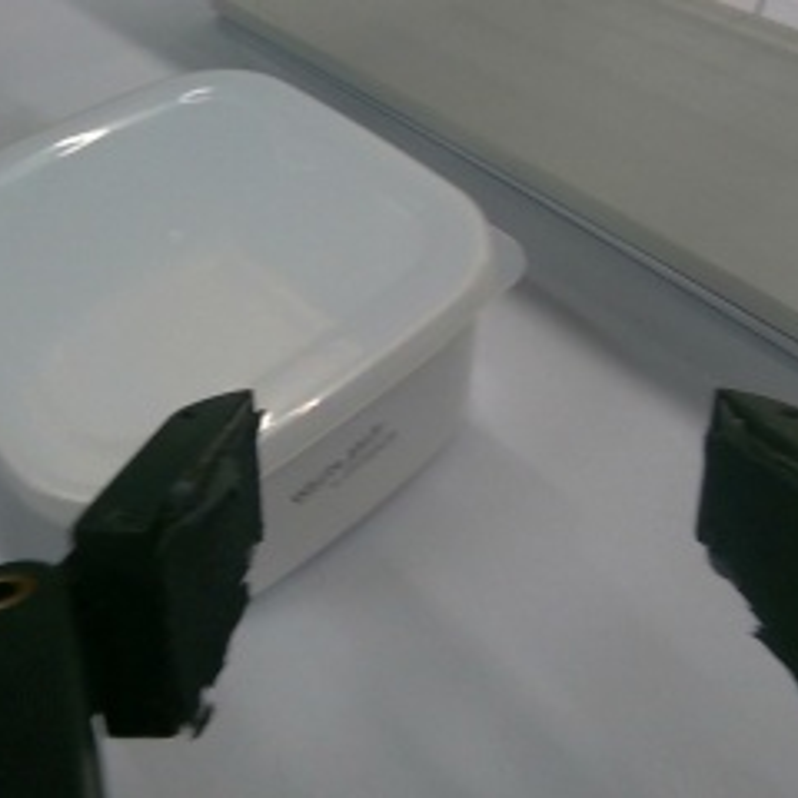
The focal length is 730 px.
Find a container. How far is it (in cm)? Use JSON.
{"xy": [214, 207], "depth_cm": 17.3}
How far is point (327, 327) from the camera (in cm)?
14.8
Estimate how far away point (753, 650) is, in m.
0.168
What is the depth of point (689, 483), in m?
0.195
